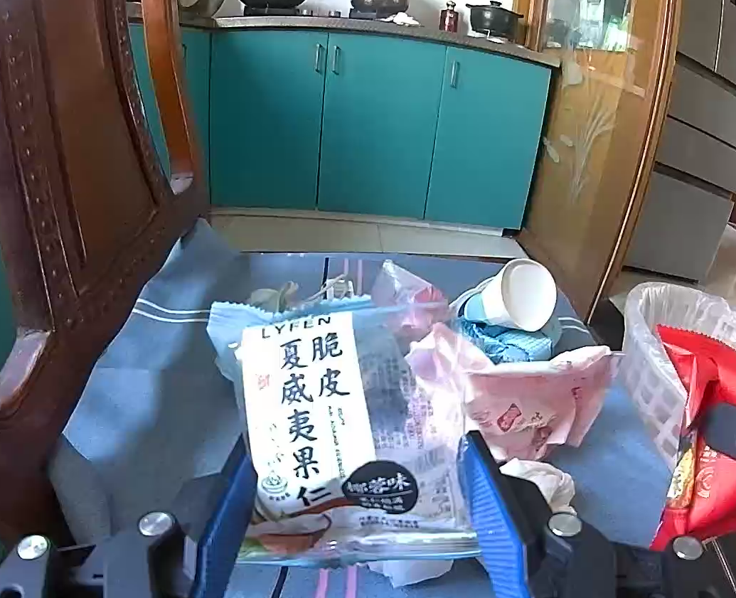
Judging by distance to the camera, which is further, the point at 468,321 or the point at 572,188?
the point at 572,188

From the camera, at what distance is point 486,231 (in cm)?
175.9

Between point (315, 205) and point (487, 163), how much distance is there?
2.248 ft

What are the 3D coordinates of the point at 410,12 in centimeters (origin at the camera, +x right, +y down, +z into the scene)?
(19.8, -130.3, 166.9)

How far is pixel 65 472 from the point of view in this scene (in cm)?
16.7

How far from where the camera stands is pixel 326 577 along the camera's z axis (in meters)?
0.18

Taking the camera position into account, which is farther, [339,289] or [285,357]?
[339,289]

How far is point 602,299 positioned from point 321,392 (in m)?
1.32

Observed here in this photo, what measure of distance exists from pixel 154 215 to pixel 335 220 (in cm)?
138.7

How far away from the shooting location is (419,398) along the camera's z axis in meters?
0.11

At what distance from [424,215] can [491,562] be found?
1685 mm

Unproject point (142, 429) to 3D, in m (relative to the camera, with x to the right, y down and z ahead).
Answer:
(-0.150, 0.084, 0.254)

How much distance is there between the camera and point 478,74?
141.2 cm

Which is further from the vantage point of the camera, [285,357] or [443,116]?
[443,116]

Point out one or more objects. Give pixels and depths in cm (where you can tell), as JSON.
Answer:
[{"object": "red wrapper", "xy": [734, 488]}, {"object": "pink wrapper", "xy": [526, 400], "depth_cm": 20.7}, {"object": "clear-and-white snack bag", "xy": [320, 414]}]

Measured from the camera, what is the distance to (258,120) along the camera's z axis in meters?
1.46

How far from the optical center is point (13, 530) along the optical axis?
124 millimetres

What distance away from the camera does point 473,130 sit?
5.010ft
